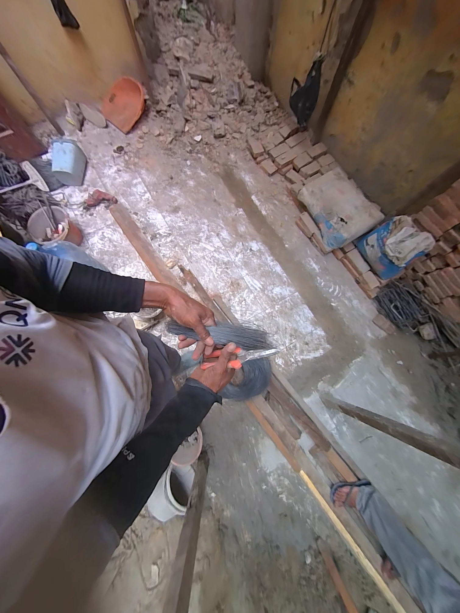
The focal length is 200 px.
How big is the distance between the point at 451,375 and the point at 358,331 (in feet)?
2.03

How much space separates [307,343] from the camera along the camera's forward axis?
4.524 ft

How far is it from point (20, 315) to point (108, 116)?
2479 millimetres

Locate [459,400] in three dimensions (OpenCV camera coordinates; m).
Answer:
(1.457, 0.599, 1.268)

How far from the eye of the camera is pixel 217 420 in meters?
1.29

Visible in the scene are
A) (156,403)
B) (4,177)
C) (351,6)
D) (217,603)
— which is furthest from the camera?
(4,177)

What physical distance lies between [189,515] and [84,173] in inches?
88.56

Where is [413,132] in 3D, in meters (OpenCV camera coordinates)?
(1.036, -0.986, 1.129)

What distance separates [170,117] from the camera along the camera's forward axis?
171.7cm

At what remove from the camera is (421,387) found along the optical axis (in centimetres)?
133.3

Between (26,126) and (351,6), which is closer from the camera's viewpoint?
(351,6)

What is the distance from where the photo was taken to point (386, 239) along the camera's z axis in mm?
1198

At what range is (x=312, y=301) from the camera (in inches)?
58.49

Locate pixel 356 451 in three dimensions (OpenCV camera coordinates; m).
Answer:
(0.789, 0.904, 1.244)

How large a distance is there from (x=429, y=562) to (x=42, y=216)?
2.71 m

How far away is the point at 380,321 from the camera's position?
140.5cm

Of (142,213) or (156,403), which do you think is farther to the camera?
(142,213)

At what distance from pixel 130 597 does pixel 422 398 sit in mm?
1927

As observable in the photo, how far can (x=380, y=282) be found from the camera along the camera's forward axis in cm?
143.3

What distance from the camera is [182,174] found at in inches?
64.95

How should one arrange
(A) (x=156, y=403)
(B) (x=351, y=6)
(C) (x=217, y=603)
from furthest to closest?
(B) (x=351, y=6), (C) (x=217, y=603), (A) (x=156, y=403)

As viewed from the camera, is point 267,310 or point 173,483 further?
point 267,310

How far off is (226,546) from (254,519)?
20.5cm
